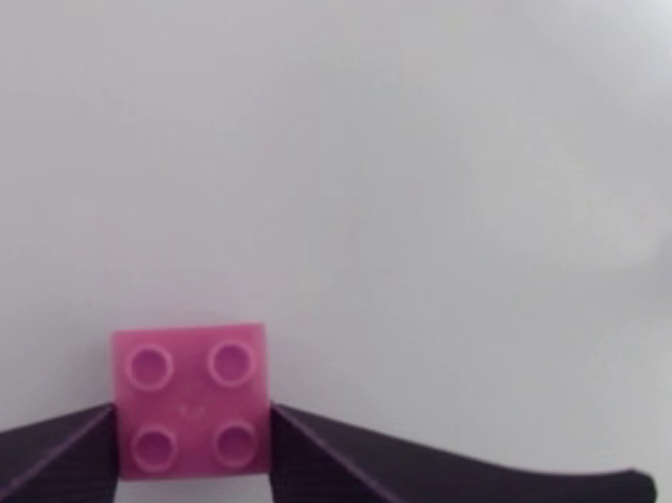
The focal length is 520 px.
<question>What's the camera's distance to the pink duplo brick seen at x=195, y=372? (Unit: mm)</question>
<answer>99</answer>
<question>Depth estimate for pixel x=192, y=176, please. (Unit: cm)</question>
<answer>12.5</answer>
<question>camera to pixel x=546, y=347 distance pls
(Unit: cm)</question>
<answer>14.3</answer>
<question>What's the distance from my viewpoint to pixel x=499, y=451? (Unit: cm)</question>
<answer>13.4</answer>
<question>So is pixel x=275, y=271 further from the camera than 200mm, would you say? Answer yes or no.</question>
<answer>No.</answer>
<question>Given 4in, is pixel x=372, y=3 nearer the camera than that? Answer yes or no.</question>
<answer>No.</answer>
